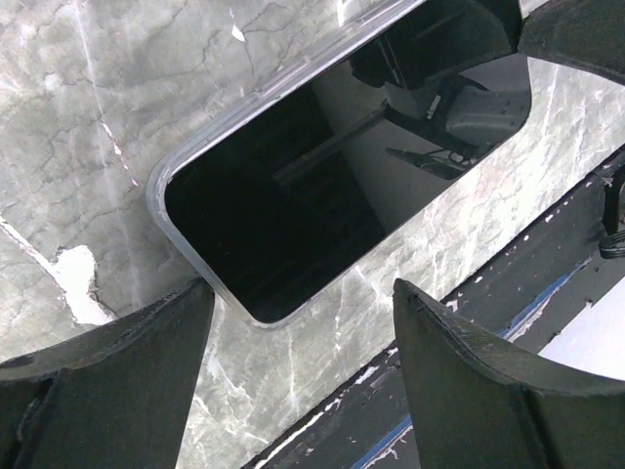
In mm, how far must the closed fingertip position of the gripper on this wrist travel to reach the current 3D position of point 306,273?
14

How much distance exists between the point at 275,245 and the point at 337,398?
4.16 inches

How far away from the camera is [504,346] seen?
87mm

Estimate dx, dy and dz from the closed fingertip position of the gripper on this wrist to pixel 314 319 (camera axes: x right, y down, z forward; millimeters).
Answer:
(5, 19, 37)

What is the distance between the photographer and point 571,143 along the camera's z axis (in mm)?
235

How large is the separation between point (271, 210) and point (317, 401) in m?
0.112

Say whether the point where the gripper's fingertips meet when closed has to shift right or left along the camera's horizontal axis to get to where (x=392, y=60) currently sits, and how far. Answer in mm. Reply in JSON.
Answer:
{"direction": "right", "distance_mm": 31}

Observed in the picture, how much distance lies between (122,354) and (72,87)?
73mm

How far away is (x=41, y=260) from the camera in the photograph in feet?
0.401

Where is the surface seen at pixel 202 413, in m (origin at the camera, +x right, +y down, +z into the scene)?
(-0.046, 0.075, 0.175)

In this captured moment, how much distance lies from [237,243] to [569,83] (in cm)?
19.2

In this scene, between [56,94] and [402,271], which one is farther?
[402,271]

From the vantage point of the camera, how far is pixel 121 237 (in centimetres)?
13.2

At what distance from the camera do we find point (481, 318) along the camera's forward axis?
25.5 centimetres

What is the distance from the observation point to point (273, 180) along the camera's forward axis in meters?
0.140

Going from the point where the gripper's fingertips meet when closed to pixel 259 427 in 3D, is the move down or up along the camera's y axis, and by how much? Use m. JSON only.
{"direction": "down", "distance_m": 0.071}

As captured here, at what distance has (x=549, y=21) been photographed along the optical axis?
5.77 inches

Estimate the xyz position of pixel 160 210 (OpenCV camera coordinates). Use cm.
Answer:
(-4.5, -0.7, 12.7)

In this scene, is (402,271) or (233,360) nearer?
(233,360)

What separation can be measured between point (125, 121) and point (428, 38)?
0.104 metres

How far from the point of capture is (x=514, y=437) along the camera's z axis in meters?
0.057

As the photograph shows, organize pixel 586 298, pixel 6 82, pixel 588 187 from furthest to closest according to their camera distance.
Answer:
pixel 586 298
pixel 588 187
pixel 6 82

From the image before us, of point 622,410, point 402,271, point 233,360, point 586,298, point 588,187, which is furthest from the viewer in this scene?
point 586,298

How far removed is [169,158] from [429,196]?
0.107 m

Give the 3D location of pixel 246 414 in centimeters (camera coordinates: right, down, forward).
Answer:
(-2.9, 8.1, 18.8)

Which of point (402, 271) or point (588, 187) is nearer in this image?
point (402, 271)

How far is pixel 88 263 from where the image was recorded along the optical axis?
0.425ft
